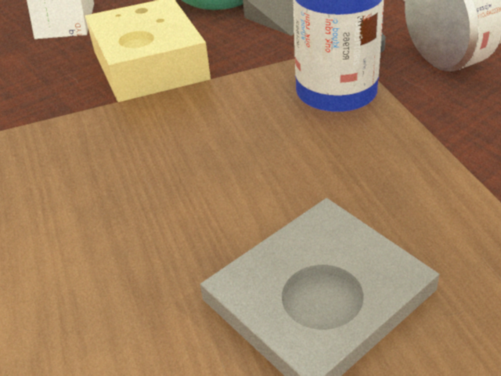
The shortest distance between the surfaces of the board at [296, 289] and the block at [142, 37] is 0.184 m.
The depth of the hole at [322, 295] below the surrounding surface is 0.008 m.
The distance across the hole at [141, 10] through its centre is 0.011 m.
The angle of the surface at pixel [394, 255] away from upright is 90 deg.
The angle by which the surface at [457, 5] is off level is 90 deg.
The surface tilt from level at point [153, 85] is 90 deg.
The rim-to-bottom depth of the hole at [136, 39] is 0.007 m.
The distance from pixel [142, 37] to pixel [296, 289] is 0.276 m.
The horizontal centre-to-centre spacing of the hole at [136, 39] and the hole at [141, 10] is 0.049 m.
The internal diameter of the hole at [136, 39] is 0.028 m.
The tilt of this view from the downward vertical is 49 deg.
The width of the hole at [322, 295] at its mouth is 0.043 m.
